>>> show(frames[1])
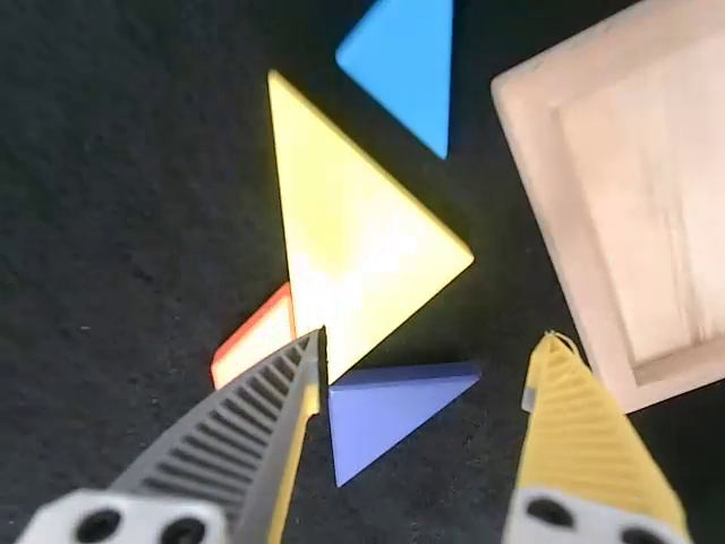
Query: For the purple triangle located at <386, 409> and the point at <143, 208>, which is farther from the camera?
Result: the purple triangle located at <386, 409>
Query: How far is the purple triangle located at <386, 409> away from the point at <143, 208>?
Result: 3.5 inches
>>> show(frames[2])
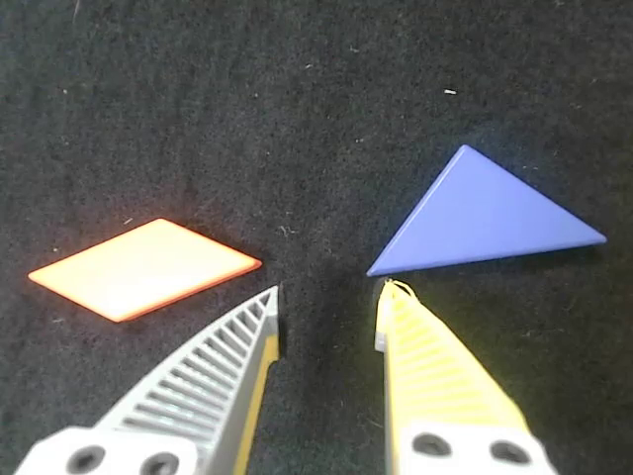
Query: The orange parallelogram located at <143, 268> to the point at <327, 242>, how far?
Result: 2.5 inches
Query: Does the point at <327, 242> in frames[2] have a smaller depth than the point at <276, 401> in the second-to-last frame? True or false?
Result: false
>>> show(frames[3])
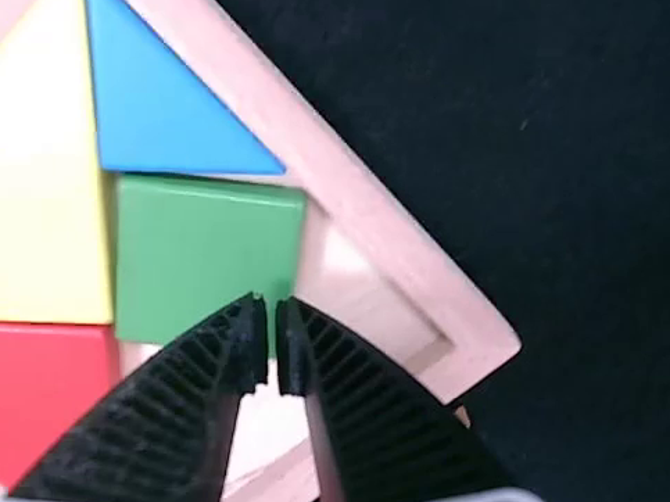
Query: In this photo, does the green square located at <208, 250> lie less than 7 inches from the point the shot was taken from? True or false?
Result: true
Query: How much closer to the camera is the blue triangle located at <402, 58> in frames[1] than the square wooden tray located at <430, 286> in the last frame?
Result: 1.0 inches
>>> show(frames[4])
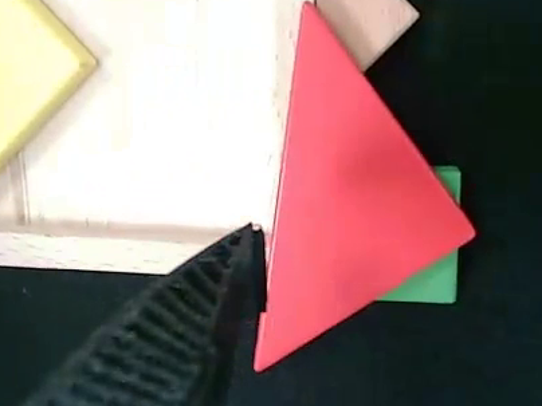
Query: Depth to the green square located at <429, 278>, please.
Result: 6.2 inches
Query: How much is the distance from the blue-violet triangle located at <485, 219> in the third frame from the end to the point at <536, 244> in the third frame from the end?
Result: 0.6 inches
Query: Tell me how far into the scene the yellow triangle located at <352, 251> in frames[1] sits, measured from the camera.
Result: 5.2 inches
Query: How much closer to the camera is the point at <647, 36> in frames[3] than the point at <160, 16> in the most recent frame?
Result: 1.3 inches
